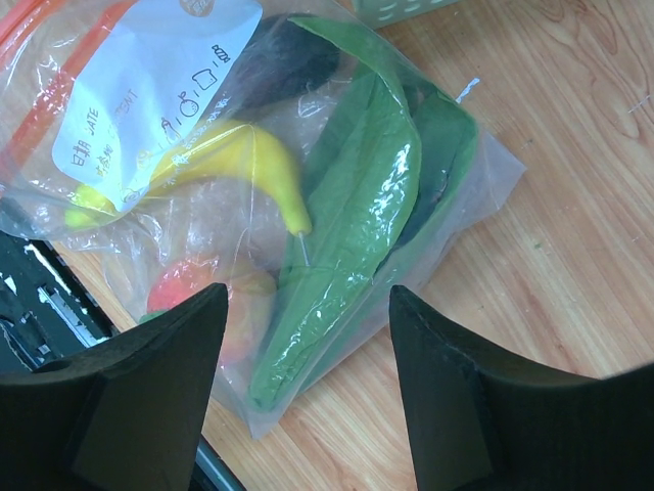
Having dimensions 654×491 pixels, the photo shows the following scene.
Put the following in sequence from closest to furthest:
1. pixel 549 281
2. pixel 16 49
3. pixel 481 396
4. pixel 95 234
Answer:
pixel 481 396, pixel 16 49, pixel 549 281, pixel 95 234

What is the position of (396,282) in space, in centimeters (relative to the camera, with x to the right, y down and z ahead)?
(4.0, 2.2, 21.8)

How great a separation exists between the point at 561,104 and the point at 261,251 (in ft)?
0.68

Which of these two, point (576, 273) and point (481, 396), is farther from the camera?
point (576, 273)

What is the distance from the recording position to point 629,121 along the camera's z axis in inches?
9.38

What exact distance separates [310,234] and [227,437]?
7.35 inches

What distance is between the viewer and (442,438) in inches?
3.34

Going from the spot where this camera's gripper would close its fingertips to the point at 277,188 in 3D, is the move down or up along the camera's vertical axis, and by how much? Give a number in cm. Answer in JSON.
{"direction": "up", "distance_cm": 5.0}

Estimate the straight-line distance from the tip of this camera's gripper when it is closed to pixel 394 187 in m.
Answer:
0.07

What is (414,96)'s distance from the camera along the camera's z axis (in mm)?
192

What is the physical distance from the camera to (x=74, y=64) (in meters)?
0.16

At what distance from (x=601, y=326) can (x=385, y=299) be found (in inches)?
6.12

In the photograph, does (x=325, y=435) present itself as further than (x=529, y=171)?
Yes

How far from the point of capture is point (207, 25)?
18.4 centimetres

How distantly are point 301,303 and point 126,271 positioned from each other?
15.1cm

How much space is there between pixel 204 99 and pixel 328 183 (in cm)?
8.1

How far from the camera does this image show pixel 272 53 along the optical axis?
204 millimetres

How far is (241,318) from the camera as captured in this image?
0.721 ft

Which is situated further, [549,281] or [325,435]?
[325,435]

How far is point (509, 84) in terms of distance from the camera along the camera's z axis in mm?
242

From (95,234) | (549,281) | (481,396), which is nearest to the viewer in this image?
(481,396)

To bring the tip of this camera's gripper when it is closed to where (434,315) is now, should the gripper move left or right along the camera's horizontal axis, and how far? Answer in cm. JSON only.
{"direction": "right", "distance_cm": 3.8}

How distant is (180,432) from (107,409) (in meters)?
0.04

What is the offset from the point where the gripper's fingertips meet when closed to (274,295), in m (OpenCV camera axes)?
(-0.024, 0.012, 0.094)

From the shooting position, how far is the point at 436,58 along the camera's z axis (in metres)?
0.24

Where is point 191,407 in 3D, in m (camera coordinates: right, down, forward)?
(-0.037, 0.046, 0.109)

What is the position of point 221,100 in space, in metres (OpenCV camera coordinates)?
(-0.051, -0.070, 0.195)
